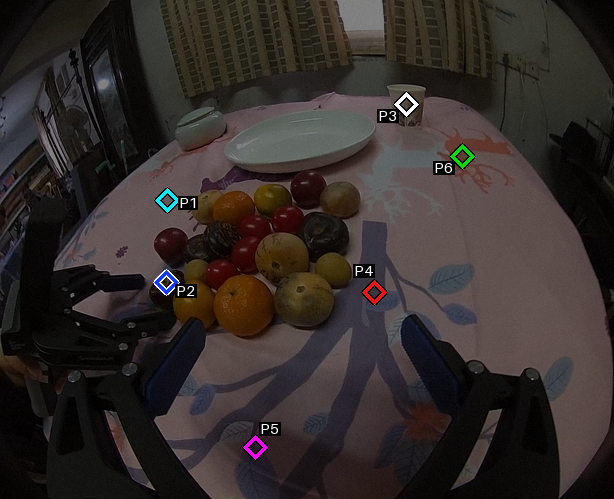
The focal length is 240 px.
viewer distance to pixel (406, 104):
12.8 inches
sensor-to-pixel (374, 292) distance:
6.8 inches
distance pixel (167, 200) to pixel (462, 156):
18.6 inches
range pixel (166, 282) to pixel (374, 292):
7.2 inches
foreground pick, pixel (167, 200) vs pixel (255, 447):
Pixel (255, 447)
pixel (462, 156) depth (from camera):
10.5 inches
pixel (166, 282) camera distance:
7.5 inches
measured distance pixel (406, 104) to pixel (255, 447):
19.0 inches
